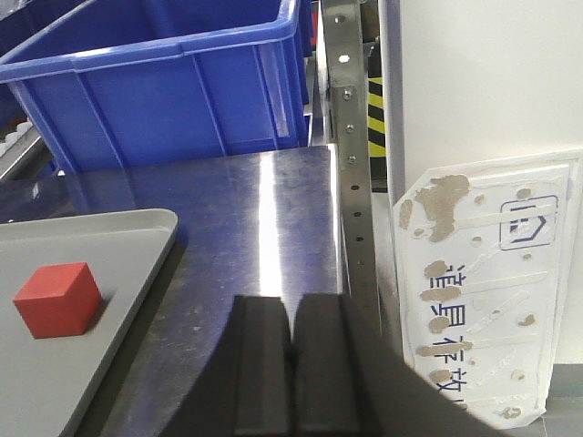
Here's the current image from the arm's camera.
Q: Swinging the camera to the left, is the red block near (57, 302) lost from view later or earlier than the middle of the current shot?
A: Later
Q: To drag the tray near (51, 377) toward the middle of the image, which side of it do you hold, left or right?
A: Right
